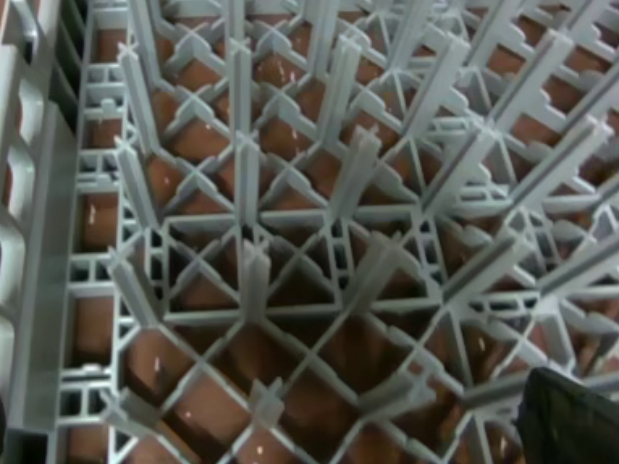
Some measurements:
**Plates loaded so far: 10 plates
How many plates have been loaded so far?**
10 plates have been loaded so far.

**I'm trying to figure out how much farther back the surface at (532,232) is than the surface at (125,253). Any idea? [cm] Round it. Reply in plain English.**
The surface at (532,232) sits 12 centimeters further back.

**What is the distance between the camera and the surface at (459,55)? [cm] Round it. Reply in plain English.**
Roughly 27 centimeters.

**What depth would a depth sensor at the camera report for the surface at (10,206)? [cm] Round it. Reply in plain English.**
Looks like 22 centimeters.

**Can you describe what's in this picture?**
A grey plastic rack with rows of upright pegs and a lattice base sits over a reddish-brown surface, with a dark shape at the lower right edge.

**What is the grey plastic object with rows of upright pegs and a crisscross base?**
It looks like a dish rack, the kind used in a dishwasher.

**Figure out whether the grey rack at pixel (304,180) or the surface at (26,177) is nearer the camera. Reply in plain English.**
It looks like the surface at (26,177) is nearer.

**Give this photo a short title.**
Empty grey peg rack up close

